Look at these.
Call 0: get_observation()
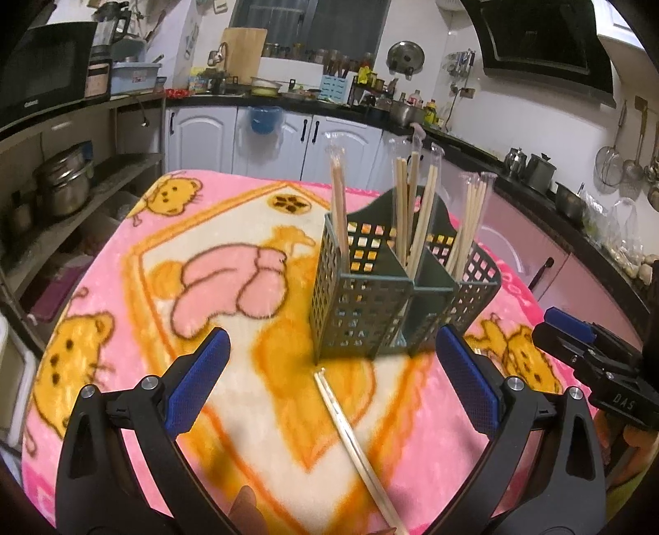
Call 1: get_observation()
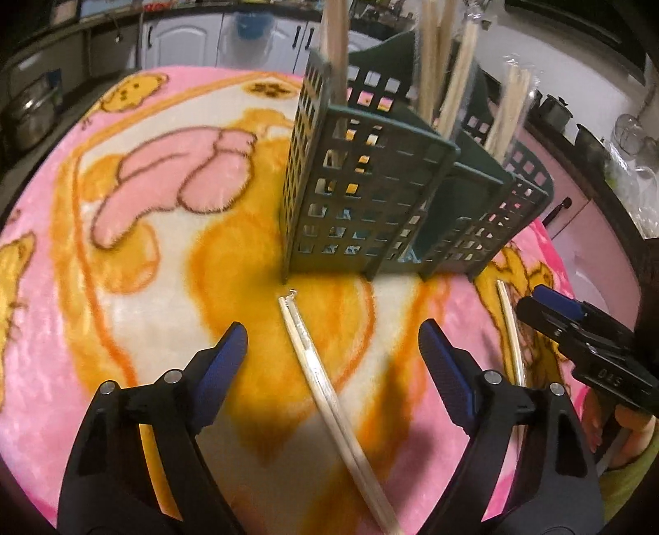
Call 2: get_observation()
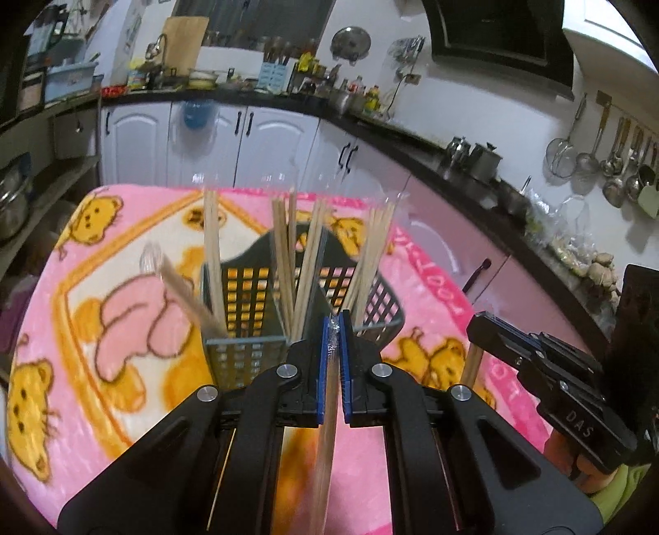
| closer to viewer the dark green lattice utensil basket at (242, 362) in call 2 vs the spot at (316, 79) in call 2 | the dark green lattice utensil basket at (242, 362) in call 2 |
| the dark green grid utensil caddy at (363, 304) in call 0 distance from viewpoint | 198 millimeters |
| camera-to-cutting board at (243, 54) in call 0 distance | 1249 millimeters |
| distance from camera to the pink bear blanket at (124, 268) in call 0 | 261 millimeters |
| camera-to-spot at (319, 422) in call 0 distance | 184 millimeters |
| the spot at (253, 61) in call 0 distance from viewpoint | 1312 millimeters |
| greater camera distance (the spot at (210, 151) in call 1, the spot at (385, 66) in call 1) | the spot at (210, 151) in call 1 |
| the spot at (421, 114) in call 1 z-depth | 128 millimeters |
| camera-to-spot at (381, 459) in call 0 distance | 163 millimeters |
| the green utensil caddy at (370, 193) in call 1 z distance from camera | 114 millimeters |
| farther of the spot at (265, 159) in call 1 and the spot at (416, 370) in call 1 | the spot at (265, 159) in call 1 |
